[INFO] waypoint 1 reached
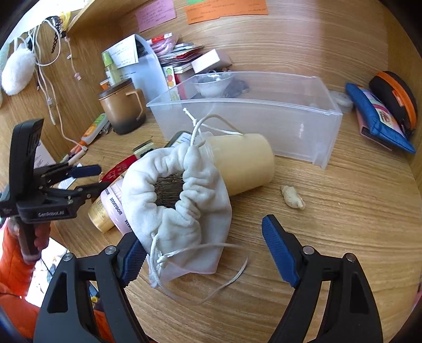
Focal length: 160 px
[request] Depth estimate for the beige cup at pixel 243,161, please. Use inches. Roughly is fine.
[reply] about 5 inches
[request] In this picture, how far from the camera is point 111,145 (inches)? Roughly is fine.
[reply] about 13 inches
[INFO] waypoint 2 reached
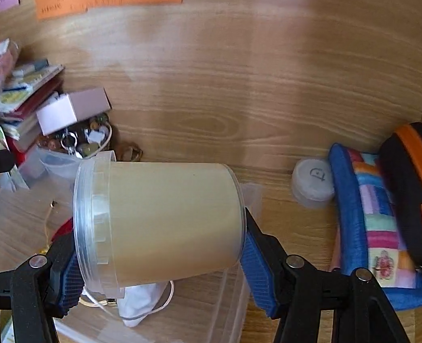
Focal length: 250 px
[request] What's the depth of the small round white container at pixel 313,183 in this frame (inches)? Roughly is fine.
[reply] about 11 inches
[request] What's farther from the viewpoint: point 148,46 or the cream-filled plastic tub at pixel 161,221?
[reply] point 148,46
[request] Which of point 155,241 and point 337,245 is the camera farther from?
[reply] point 337,245
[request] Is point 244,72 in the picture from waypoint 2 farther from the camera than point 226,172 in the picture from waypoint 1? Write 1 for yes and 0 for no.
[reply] 1
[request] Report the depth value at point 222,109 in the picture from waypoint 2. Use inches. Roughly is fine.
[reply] about 12 inches
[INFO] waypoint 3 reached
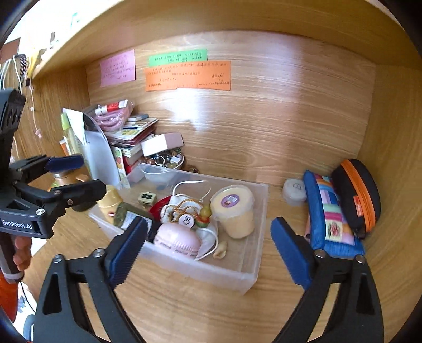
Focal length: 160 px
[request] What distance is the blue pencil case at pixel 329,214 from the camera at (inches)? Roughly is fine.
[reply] about 8 inches
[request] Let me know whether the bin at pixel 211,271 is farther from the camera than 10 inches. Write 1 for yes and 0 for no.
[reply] 0
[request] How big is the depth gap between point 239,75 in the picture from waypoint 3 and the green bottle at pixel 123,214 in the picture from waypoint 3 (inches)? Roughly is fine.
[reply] about 3 inches
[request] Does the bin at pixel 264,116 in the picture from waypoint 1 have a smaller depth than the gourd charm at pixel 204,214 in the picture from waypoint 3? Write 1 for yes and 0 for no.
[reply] 1
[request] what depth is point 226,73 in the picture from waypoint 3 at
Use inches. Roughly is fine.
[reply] about 11 inches
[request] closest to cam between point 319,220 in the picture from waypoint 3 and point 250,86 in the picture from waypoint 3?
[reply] point 319,220 in the picture from waypoint 3
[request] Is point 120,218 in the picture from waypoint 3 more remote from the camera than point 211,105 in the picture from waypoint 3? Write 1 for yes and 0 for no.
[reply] 0
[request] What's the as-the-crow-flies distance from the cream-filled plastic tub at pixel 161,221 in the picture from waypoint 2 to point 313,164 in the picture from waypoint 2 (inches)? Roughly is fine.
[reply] about 11 inches
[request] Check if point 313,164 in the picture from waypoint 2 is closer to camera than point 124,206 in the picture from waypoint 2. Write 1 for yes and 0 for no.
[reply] 0
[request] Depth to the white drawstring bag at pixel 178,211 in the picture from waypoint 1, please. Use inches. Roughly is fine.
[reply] about 3 inches
